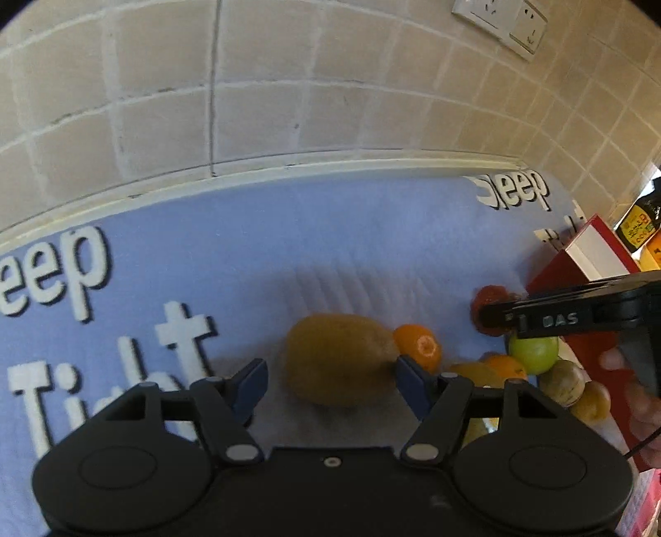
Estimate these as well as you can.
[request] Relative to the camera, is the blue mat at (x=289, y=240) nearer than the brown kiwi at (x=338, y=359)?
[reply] Nope.
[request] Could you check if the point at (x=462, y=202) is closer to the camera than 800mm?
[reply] Yep.
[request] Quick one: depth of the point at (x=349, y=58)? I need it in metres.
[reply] 0.205
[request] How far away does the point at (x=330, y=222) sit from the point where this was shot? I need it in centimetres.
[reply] 25.8
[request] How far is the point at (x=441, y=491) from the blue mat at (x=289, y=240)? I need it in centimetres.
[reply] 21.2
